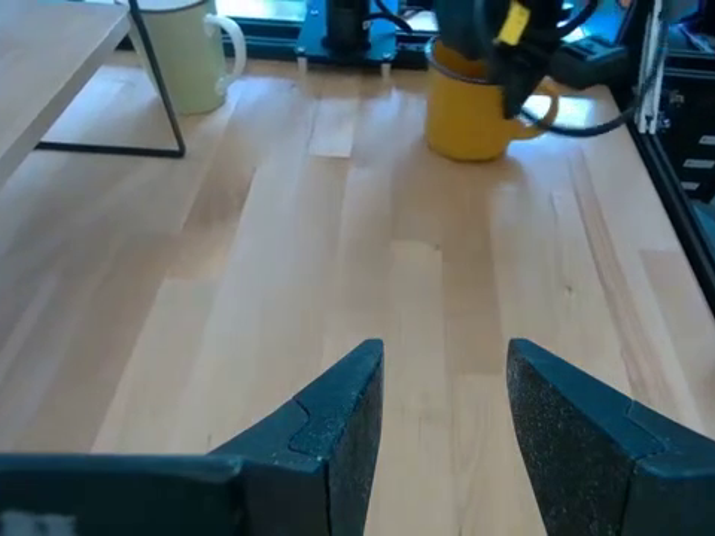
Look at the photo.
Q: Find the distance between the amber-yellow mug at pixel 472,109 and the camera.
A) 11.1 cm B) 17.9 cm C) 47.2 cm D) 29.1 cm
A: C) 47.2 cm
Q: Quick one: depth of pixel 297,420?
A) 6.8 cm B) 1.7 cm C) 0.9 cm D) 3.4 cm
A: A) 6.8 cm
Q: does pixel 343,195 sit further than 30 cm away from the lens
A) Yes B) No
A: A) Yes
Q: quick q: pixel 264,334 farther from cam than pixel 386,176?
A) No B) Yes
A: A) No
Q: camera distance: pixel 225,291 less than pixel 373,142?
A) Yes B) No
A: A) Yes
